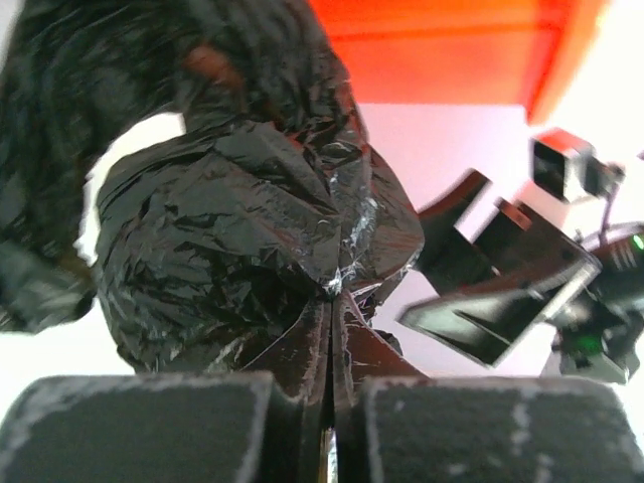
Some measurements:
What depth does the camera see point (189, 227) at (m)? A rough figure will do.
0.15 m.

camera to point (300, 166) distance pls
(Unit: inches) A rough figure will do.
I'd say 6 in.

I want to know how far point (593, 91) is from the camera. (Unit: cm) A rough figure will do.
Roughly 68 cm.

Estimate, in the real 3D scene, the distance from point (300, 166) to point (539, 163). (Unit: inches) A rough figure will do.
Best guess: 10 in.

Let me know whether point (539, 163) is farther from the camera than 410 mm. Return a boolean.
False

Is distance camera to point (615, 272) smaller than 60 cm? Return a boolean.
True

